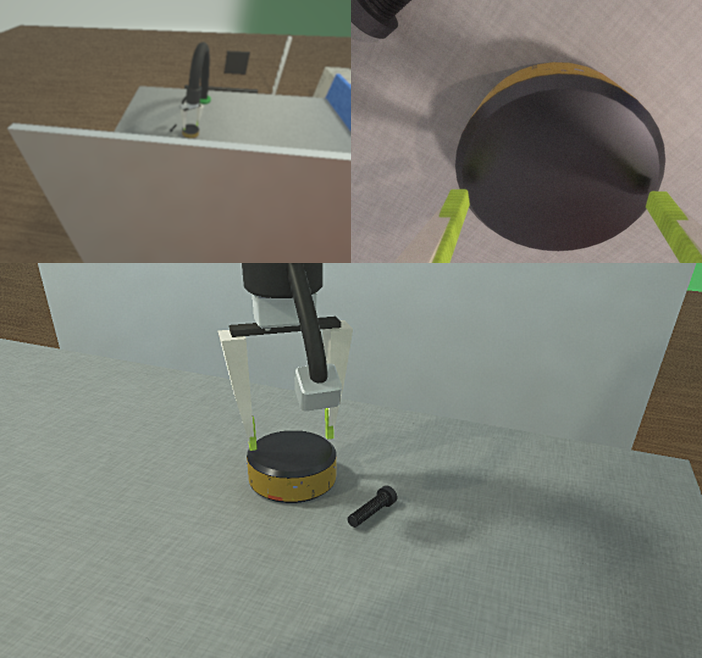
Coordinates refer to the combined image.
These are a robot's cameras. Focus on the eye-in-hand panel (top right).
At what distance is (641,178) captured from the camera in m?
0.092

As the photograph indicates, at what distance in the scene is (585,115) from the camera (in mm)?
82

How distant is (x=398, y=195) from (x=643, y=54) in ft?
0.509

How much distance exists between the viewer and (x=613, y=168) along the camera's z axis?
3.57 inches

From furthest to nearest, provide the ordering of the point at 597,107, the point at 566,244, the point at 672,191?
the point at 672,191 → the point at 566,244 → the point at 597,107

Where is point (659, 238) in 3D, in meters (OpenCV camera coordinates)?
(0.085, 0.068, 0.151)

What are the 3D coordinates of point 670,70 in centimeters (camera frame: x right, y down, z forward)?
(6.6, -2.8, 10.9)

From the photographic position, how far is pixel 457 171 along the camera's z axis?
0.319 feet

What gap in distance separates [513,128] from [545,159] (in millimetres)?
17

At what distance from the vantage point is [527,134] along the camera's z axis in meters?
0.086

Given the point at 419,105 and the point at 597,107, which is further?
the point at 419,105

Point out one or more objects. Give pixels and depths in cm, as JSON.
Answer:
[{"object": "can", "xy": [559, 158], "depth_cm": 9.0}]

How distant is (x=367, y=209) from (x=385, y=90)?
3.29 inches

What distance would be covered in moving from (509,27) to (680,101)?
0.087 metres

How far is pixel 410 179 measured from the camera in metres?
0.140

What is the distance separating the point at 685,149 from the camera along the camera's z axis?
12.5 cm

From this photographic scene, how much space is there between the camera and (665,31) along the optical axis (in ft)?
0.336
